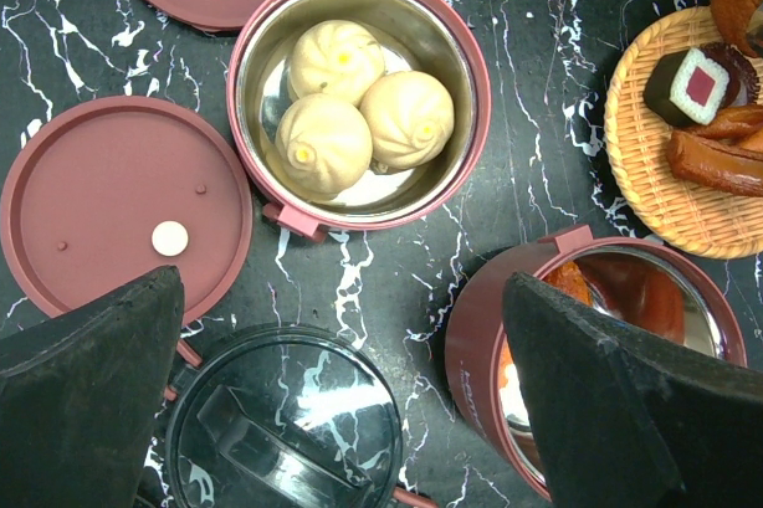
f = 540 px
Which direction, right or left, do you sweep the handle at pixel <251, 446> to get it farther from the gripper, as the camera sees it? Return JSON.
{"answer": "left"}
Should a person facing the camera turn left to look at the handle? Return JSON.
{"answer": "no"}
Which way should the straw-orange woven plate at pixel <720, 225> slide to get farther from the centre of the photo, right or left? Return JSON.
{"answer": "right"}
